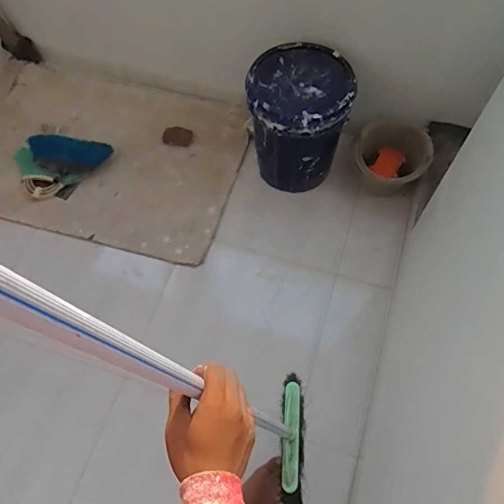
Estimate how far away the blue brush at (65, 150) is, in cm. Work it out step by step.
Edges: (27, 141), (110, 156)
Real span parallel to the image plane: about 30.7 cm
Span in pixels = sqrt((110 - 27)^2 + (156 - 141)^2) = 84 px
Focal length: about 450 px
Distance = focal length * real span / span in pixels = 450 * 30.7 / 84 = 164.5 cm
